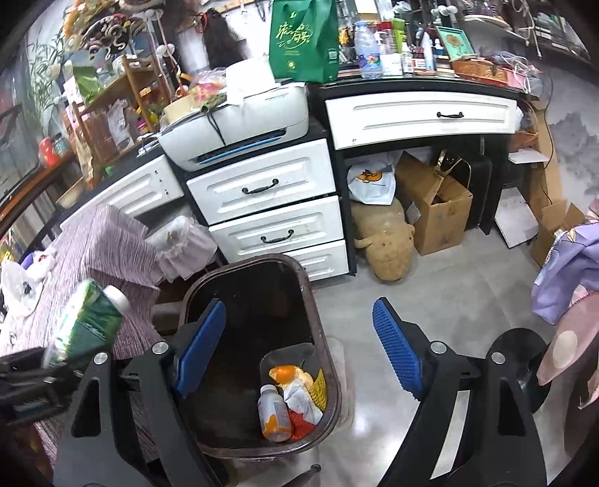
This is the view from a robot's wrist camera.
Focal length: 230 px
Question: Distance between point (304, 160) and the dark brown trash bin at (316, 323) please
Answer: Approximately 47.4 cm

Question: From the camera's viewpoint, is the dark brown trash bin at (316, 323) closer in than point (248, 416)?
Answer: Yes

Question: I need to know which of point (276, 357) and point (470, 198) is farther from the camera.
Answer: Point (470, 198)

